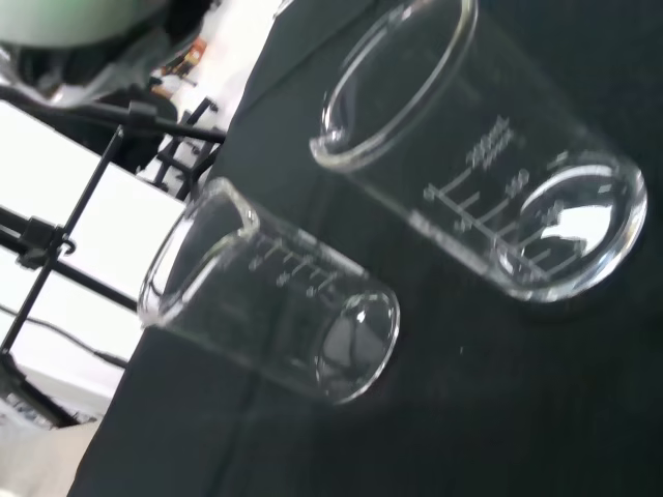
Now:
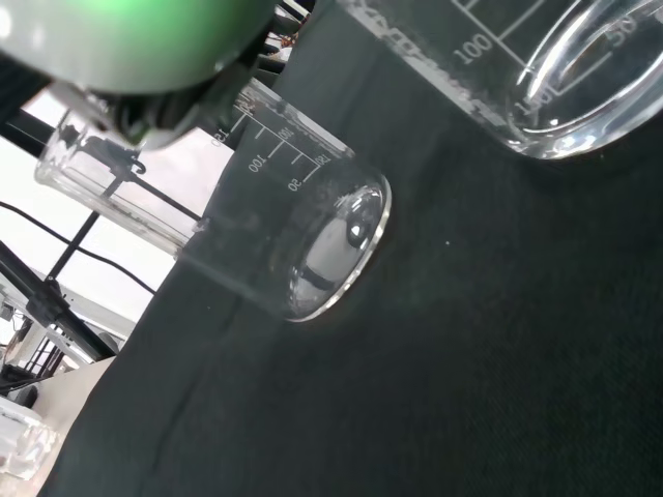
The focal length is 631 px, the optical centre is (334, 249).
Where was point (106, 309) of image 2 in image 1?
hidden
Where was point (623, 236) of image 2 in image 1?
[592, 365]
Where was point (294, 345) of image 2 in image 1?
[333, 424]
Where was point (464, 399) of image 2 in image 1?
[503, 471]
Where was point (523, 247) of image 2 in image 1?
[523, 363]
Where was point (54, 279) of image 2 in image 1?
[8, 351]
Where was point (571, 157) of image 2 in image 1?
[544, 300]
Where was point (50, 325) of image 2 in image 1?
[8, 396]
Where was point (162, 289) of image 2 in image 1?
[135, 356]
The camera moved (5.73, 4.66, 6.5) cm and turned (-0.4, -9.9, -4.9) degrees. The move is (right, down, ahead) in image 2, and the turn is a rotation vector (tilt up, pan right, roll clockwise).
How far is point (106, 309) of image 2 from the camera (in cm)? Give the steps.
Same point in image 1: hidden, so can't triangulate
Depth by eye ≈ 250.9 cm
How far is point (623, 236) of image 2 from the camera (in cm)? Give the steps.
Same point in image 1: (592, 365)
Lens distortion: small
Without the rotation = (592, 365) rotated by (0.4, 9.9, 4.9) degrees = (718, 399)
Parallax in y = 399 - 236 = 163 px
Pixels from centre = 399 - 249 = 150 px
Depth = (focal length * move down - pixels from centre * move ahead) / parallax = (631 * 4.66 - 150 * 6.5) / 163 = (2940.46 - 975) / 163 = 1965.46 / 163 = 12.1 cm
